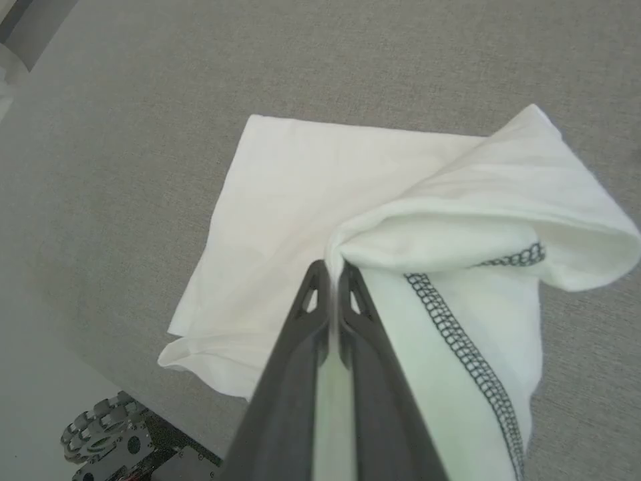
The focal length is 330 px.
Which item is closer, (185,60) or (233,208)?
(233,208)

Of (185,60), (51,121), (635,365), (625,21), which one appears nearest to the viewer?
(635,365)

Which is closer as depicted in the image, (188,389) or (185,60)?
(188,389)

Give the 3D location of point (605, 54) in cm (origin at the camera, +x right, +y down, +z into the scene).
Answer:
(18.0, -11.8, 19.8)

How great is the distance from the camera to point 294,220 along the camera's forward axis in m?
0.228

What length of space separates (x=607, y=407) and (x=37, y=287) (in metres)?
0.441

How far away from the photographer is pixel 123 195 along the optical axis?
0.298 m

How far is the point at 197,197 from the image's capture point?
0.873ft

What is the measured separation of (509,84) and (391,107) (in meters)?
0.076

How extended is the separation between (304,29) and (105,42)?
280 mm

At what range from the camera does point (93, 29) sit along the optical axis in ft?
1.360

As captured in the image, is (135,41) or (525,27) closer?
(525,27)

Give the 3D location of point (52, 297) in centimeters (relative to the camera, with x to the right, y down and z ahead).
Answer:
(-24.9, 5.3, 29.7)

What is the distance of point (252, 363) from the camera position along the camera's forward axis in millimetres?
202

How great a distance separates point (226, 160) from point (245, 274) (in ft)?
0.322

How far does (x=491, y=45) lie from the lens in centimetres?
22.3

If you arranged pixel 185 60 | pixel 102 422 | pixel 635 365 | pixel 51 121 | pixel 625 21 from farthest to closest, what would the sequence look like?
pixel 102 422 > pixel 51 121 > pixel 185 60 > pixel 625 21 > pixel 635 365

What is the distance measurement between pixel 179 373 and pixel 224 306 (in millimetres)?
60

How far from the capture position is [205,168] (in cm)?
27.2

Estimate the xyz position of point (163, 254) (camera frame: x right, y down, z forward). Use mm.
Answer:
(-127, 11, 264)

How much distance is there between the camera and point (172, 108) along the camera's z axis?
307mm

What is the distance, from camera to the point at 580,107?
193 millimetres

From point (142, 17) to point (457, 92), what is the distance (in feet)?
1.261
